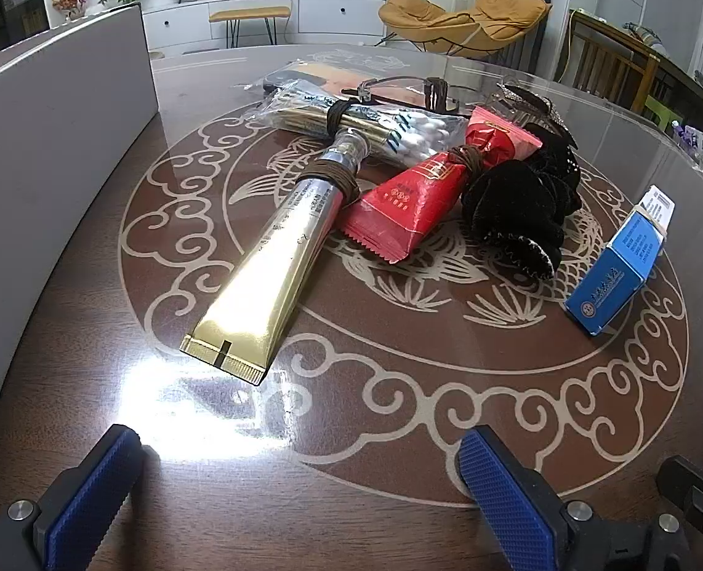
**Question:** Estimate how far from the lens the point at (208,498) is.
Options: 3.7 inches | 11.5 inches | 20.2 inches | 6.5 inches
**Answer:** 3.7 inches

**Question:** Going by depth from the camera, is the black scrunchie at (518,208) the nearer one relative to the point at (193,185)?
Options: No | Yes
**Answer:** Yes

**Question:** farther from camera: the point at (323,415) or the point at (114,293)?
Options: the point at (114,293) | the point at (323,415)
**Answer:** the point at (114,293)

**Question:** distance from camera to the point at (386,376)?
Options: 15.7 inches | 9.0 inches | 5.1 inches | 2.9 inches
**Answer:** 5.1 inches

**Question:** How far is the point at (155,351) from me, looking through this camera?
Options: 2.9 inches | 1.7 inches | 4.9 inches | 8.3 inches
**Answer:** 4.9 inches

**Question:** How far is the point at (399,423) from me, looking through this camera?
Options: 8.7 inches | 1.3 inches | 4.7 inches | 2.5 inches
**Answer:** 4.7 inches

